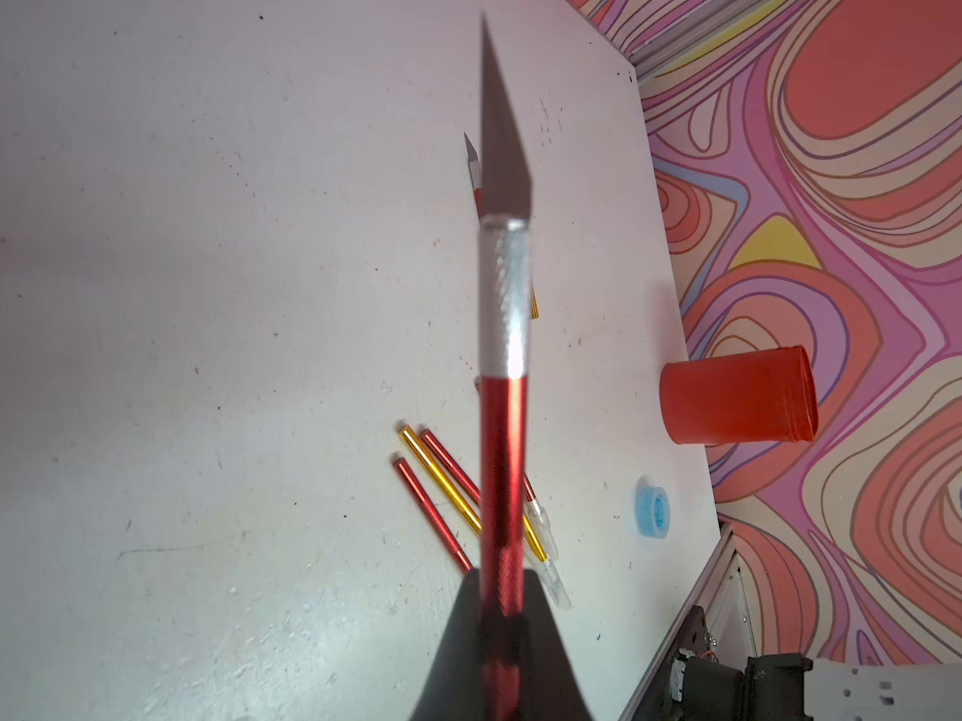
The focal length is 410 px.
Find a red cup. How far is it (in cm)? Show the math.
Position in the image: (740, 394)
Opposite edges: (733, 355), (743, 442)
Size in the image = √((743 - 733)² + (442 - 355)²) = 88 px
Actual size ≈ 9.8 cm
Distance = focal length · actual size / size in the image = 410 · 9.8 / 88 = 45.7 cm
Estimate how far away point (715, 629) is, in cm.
55.3
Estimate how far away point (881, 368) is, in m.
0.535
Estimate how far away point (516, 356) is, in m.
0.063
